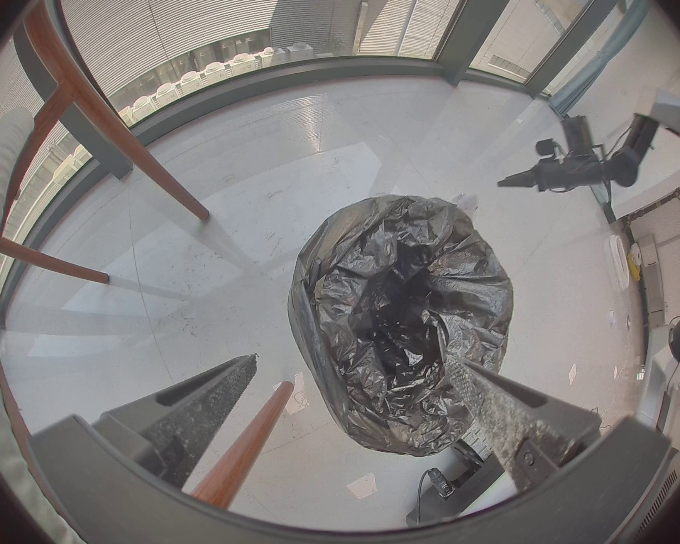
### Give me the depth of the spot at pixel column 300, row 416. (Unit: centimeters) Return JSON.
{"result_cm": 36.1}

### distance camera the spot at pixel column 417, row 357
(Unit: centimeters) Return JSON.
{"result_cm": 19.1}

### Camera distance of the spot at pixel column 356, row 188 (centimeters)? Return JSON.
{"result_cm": 48.2}

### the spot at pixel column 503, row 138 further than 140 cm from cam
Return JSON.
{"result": false}

